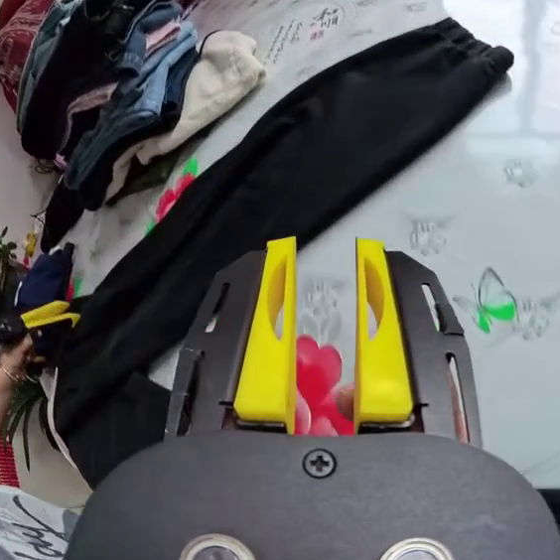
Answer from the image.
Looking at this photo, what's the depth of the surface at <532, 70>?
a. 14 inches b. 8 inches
b
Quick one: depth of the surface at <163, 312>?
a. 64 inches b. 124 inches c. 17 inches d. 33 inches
c
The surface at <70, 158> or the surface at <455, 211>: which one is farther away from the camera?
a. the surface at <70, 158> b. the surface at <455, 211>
a
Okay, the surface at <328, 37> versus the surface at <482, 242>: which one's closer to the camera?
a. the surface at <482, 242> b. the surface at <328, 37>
a
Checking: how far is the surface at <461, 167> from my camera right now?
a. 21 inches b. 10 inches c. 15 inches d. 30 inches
b
